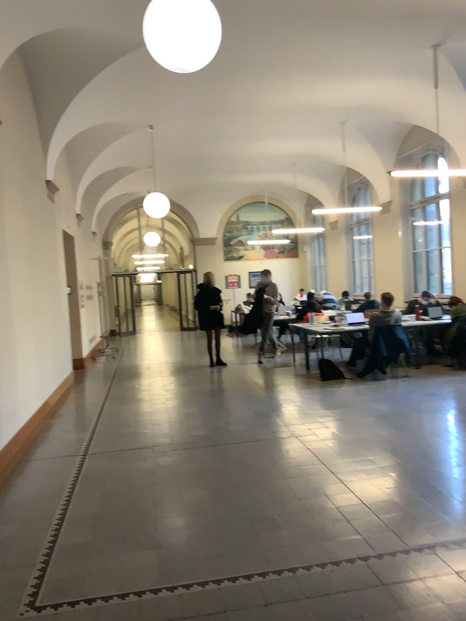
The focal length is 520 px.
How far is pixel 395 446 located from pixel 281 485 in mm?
1251

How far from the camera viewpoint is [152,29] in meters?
3.11

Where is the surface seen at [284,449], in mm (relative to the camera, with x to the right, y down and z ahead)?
(467, 1302, 4633)

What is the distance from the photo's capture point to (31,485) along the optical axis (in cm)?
408

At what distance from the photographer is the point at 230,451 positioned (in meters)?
4.65

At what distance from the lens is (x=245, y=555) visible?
2.88m

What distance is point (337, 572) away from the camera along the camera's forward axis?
2.67m

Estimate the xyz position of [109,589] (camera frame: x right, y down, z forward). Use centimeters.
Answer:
(-63, 146, 264)

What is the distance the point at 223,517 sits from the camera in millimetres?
3369

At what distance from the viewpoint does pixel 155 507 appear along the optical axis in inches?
141

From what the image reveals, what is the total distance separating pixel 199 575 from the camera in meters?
2.72

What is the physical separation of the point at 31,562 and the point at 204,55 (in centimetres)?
324

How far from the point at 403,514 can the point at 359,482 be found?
0.54 meters

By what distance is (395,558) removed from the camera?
278 centimetres

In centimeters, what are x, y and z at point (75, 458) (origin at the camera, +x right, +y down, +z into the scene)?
(-141, 139, 465)
